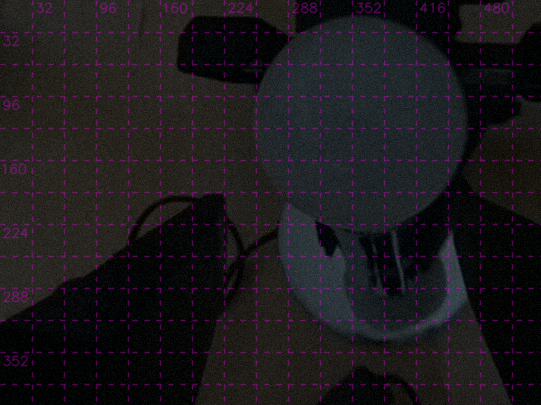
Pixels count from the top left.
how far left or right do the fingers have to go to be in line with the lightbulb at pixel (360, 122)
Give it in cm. 0.7 cm to the right
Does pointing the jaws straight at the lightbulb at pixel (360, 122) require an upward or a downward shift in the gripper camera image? Up
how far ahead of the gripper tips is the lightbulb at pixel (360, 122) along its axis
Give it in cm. 2.5 cm
